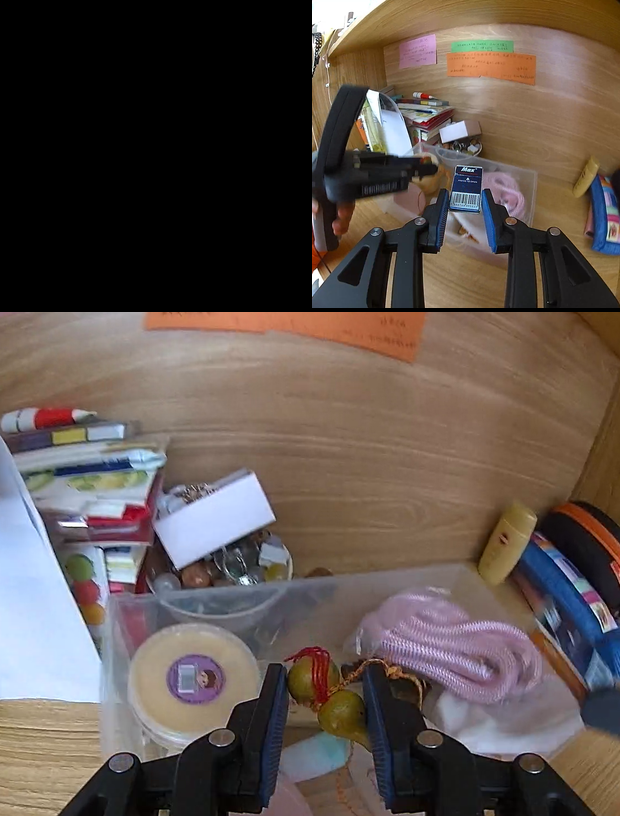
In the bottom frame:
[request] How do the round cream tin at (x=192, y=673) and the white box at (x=214, y=520) compare, which is closer to the camera?
[reply] The round cream tin.
[request] How do the small green double gourd charm at (x=327, y=699) and the surface at (x=183, y=665) compare, which is closer to the camera?
[reply] The small green double gourd charm at (x=327, y=699).
[request] How do the surface at (x=165, y=743) and the yellow tube at (x=506, y=544) compare, which is closer to the camera?
[reply] The surface at (x=165, y=743).
[request] How do the surface at (x=40, y=620) and the surface at (x=353, y=480) compare, which is closer to the camera?
[reply] The surface at (x=40, y=620).
[request] How do the surface at (x=237, y=314) and the surface at (x=113, y=454) compare, which is closer to the camera?
[reply] The surface at (x=113, y=454).
